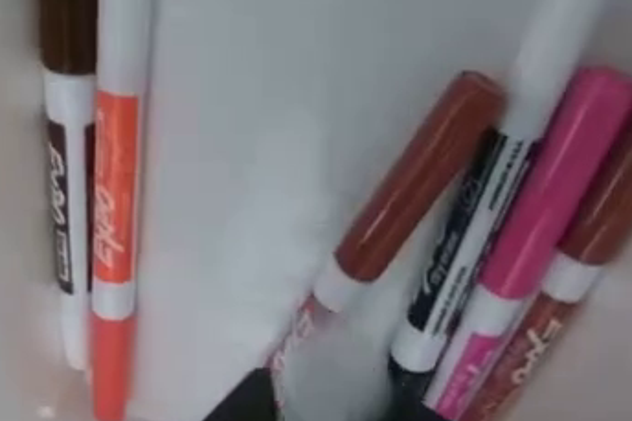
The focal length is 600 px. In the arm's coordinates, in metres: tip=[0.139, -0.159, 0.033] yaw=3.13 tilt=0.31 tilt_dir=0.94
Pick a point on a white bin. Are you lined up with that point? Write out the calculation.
White bin: pixel (217, 125)
Where the gripper would land: (336, 264)
Error right in the image ≈ -0.027 m
Error up in the image ≈ 0.035 m
Image right, in the arm's axes = (cos(yaw), sin(yaw)) = (cos(3.13), sin(3.13)) = (-1.000, 0.012)
Image up, in the arm's axes = (-sin(yaw), cos(yaw)) = (-0.012, -1.000)
Move = error right * image right + error up * image up = -0.027 * (-1.000, 0.012) + 0.035 * (-0.012, -1.000) = (0.027, -0.035) m
New position = tip + move = (0.139, -0.159) + (0.027, -0.035) = (0.166, -0.194) m
Length of the move = sqrt(0.027^2 + (-0.035)^2) = 0.044 m
Lined up (within 0.02 m)? 0.044 >= 0.02, so no
